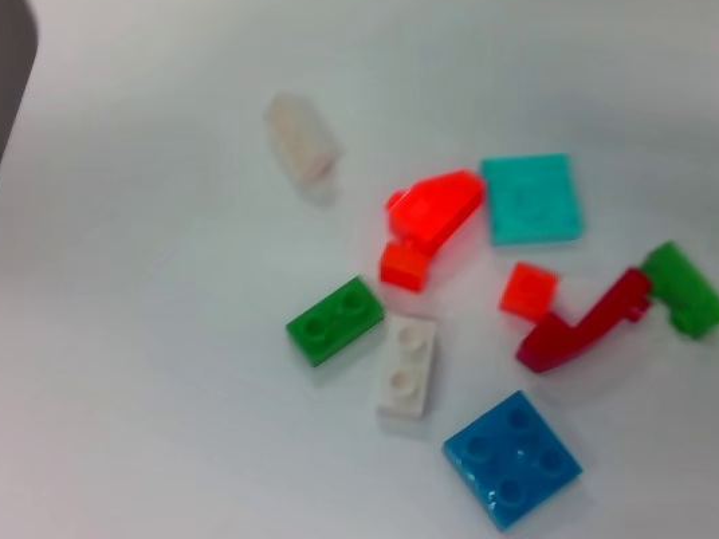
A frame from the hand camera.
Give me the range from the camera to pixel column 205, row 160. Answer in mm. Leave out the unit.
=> 306
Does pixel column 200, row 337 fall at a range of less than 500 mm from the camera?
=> Yes.
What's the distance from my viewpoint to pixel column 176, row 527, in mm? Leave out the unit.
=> 252
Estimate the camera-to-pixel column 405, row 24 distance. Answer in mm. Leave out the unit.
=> 328
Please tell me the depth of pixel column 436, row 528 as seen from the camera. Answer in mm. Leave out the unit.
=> 250
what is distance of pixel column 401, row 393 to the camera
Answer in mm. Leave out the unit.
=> 256
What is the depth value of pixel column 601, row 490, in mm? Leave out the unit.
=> 253
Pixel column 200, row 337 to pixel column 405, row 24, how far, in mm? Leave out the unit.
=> 151
